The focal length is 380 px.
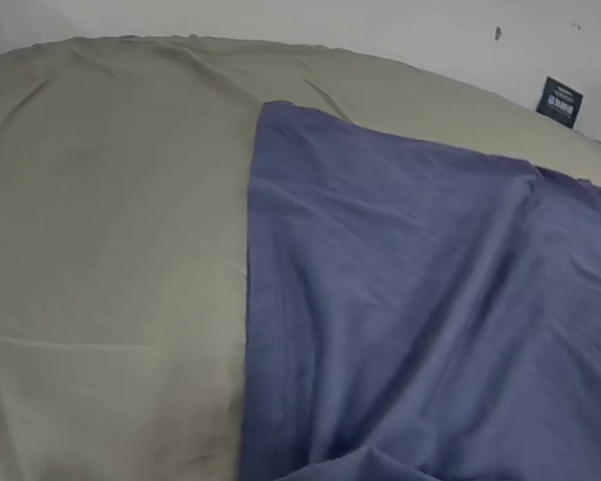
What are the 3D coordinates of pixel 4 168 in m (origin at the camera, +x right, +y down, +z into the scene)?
(-0.286, -0.092, 0.302)

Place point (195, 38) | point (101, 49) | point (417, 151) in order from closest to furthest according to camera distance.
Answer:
point (417, 151), point (101, 49), point (195, 38)

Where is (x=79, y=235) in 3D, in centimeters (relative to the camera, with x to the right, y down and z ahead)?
(-15.3, -1.0, 23.8)

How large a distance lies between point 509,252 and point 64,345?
340 millimetres

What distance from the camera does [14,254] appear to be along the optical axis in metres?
0.22

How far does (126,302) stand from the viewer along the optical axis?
20.1cm

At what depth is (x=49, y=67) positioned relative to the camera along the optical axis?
60.5 centimetres

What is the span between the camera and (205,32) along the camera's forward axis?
99.0 cm

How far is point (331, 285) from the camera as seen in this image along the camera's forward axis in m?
0.23

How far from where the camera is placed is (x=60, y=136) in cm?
35.7

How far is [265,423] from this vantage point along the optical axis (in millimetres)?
159

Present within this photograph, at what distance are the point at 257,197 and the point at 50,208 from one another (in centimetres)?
16.6

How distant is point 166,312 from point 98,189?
149 mm

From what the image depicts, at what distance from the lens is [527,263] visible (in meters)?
0.30

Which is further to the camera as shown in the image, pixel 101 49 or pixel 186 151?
pixel 101 49

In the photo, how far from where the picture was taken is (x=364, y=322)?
0.22m

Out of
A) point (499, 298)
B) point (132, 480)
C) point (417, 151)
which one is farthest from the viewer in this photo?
point (417, 151)

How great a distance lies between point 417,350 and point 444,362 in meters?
0.02

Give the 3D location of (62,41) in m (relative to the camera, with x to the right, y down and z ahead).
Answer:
(-0.630, -0.625, 0.877)

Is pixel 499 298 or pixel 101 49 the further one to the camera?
pixel 101 49

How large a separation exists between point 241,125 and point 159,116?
9.6 centimetres

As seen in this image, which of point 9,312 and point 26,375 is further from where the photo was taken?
point 9,312

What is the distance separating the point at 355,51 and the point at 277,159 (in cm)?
87.7
